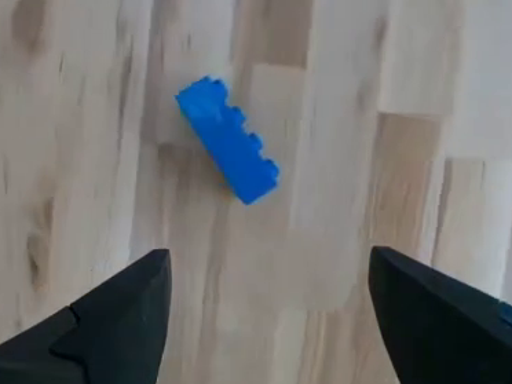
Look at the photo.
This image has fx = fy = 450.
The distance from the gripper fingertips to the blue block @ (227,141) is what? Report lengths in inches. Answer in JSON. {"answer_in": 5}
